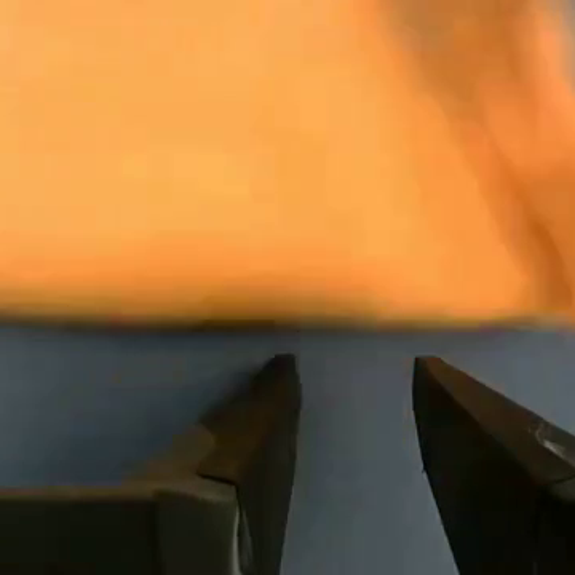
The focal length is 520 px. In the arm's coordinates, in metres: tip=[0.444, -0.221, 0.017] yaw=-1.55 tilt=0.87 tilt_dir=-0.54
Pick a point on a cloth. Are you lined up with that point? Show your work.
Cloth: at (436, 208)
Where the gripper would land if it went straight down: (342, 385)
Gap right in the picture ≈ 0.023 m
Gap up in the picture ≈ 0.046 m
Picture right, in the arm's axes = (cos(yaw), sin(yaw)) = (cos(-1.55), sin(-1.55)) = (0.021, -1.000)
Picture up, in the arm's axes = (-sin(yaw), cos(yaw)) = (1.000, 0.021)
Move = gap right × picture right + gap up × picture up = 0.023 × (0.021, -1.000) + 0.046 × (1.000, 0.021) = (0.046, -0.022) m
Goal = tip + move = (0.444, -0.221) + (0.046, -0.022) = (0.490, -0.243) m
Length of the move = √(0.046² + (-0.022)²) = 0.051 m
Lined up (within 0.02 m)? 0.051 ≥ 0.02, so no
